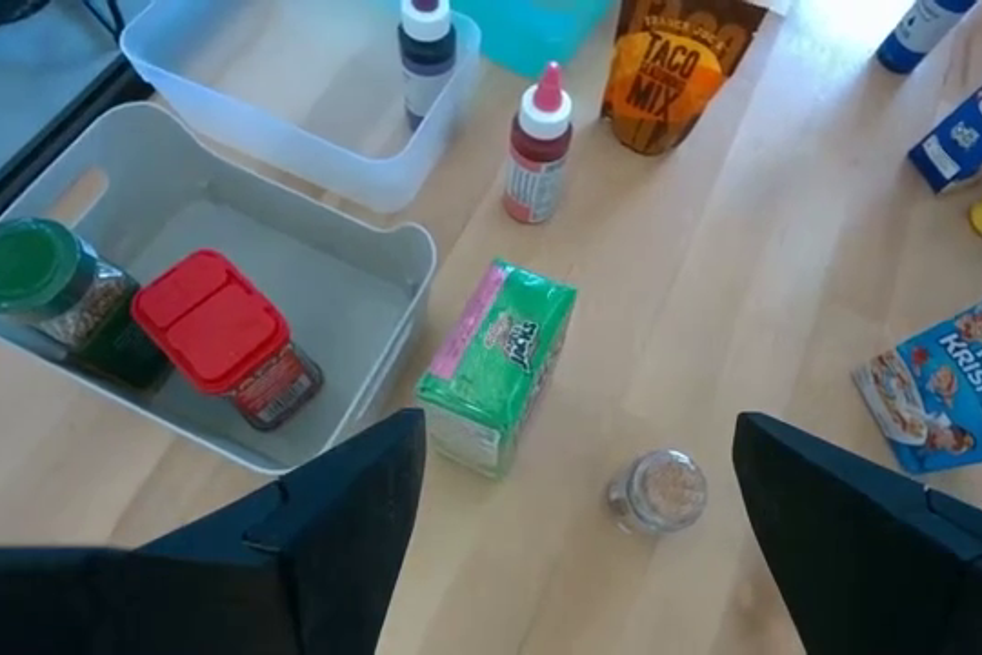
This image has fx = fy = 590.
Is the red-lidded jar near (x=217, y=326) to your left, gripper-wise? -> yes
Would moving the gripper 30cm in its pointing direction leave it still before the red-lidded jar near (x=217, y=326)? -> no
Sideways and up-down adjustment to point the claw at the red-capped bottle near (x=541, y=130)? Answer in a sentence. -> The end effector points straight at the red-capped bottle near (x=541, y=130) after shifting 0.2cm to the left and 5.0cm up.
Still short of the red-capped bottle near (x=541, y=130) after the jaws advance 40cm straight ahead? -> no
